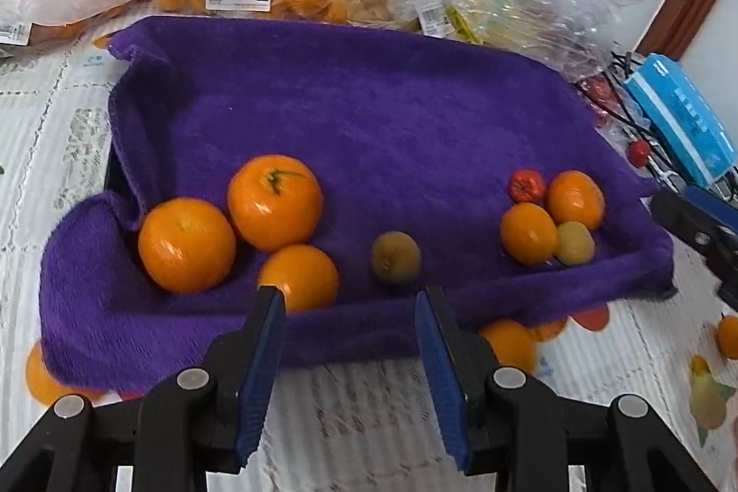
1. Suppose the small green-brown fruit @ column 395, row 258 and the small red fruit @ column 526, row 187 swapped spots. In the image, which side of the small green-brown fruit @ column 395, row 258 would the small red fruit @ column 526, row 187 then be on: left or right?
Left.
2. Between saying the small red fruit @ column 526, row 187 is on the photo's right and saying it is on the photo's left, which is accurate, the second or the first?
The first.
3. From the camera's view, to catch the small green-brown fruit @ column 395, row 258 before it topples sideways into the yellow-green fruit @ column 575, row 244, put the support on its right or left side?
Right.
